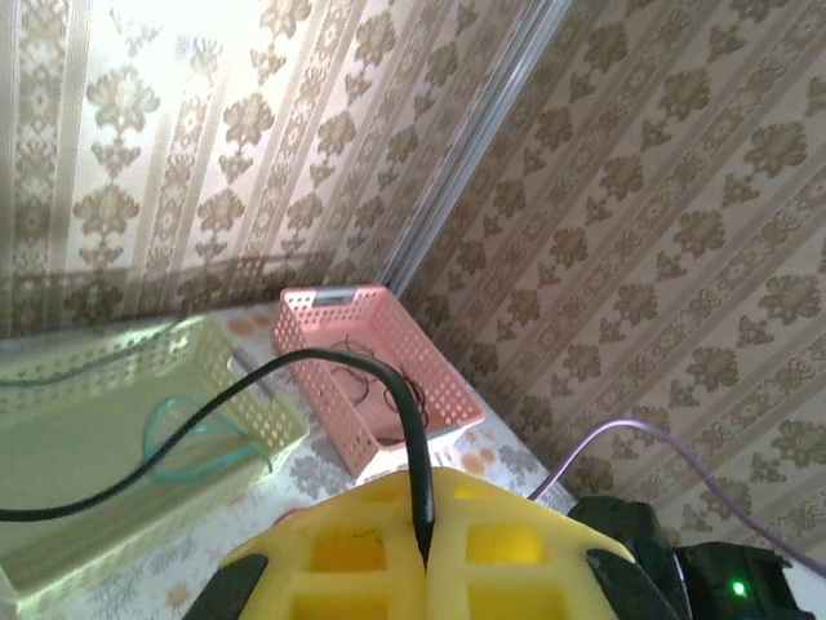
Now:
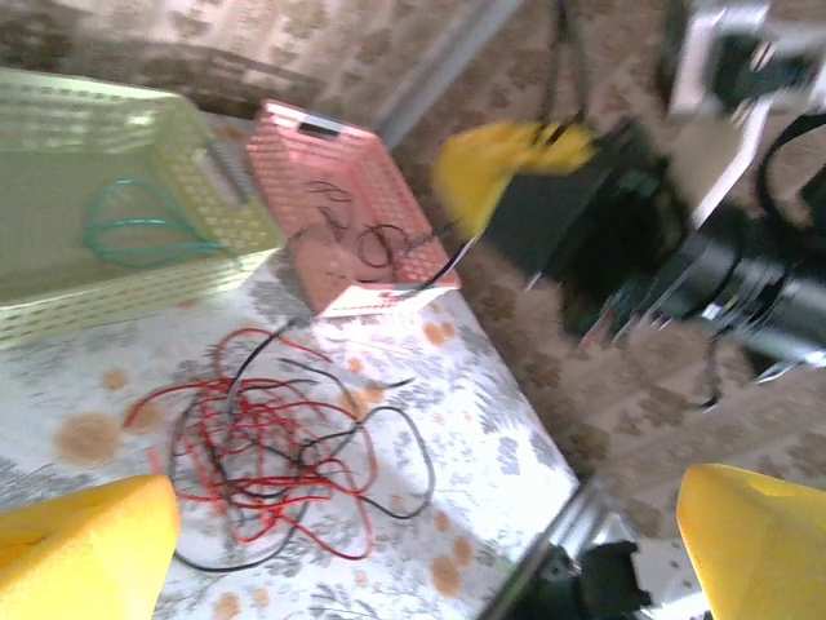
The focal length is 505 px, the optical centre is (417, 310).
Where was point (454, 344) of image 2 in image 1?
[495, 469]
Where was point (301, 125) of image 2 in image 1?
[315, 301]
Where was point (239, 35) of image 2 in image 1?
[252, 243]
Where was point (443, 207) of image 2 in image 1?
[463, 330]
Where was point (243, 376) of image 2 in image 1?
hidden
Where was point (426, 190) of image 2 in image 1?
[445, 317]
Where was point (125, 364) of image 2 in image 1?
[186, 578]
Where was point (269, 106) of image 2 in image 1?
[284, 296]
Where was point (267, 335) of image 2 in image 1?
hidden
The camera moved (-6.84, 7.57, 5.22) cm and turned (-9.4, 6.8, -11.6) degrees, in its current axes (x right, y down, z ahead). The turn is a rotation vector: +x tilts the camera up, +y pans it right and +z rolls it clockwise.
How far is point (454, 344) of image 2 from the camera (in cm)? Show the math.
In image 1: (495, 469)
Lens distortion: small
With the camera's turn undone = (495, 469) rotated by (9.4, -6.8, 11.6) degrees = (409, 387)
Shift in x = 409 - 454 = -45 px
Pixels from centre = 409 - 417 = -8 px
Depth = (focal length * move right - pixels from centre * move ahead) / shift = (505 * (-6.84) - (-8) * 5.22) / (-45) = (-3454.2 - (-41.76)) / (-45) = -3412.44 / (-45) = 75.8 cm
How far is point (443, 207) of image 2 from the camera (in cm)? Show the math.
In image 1: (463, 330)
Lens distortion: small
With the camera's turn undone = (463, 330) rotated by (9.4, -6.8, 11.6) degrees = (407, 250)
Shift in y = 250 - 207 = 43 px
Pixels from centre = 250 - 310 = -60 px
Depth = (focal length * move down - pixels from centre * move ahead) / shift = (505 * 7.57 - (-60) * 5.22) / 43 = (3822.85 - (-313.2)) / 43 = 4136.05 / 43 = 96.2 cm
